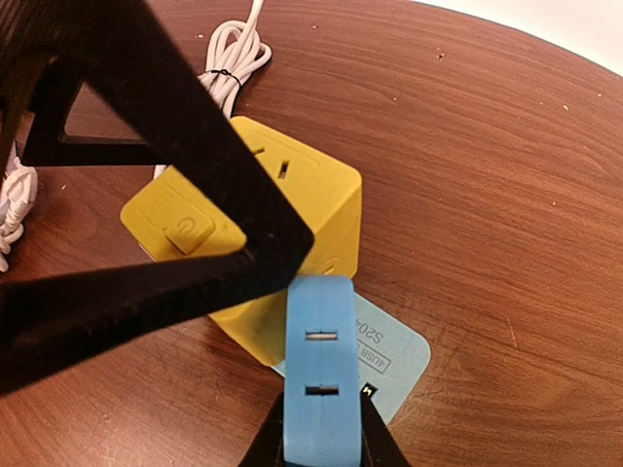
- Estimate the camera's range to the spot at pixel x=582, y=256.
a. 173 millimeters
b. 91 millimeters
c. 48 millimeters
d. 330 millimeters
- a
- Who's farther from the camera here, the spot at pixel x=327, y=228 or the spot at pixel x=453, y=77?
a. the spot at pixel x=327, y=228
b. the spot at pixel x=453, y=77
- b
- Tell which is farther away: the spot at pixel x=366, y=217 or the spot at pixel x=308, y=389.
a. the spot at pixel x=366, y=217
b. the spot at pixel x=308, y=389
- a
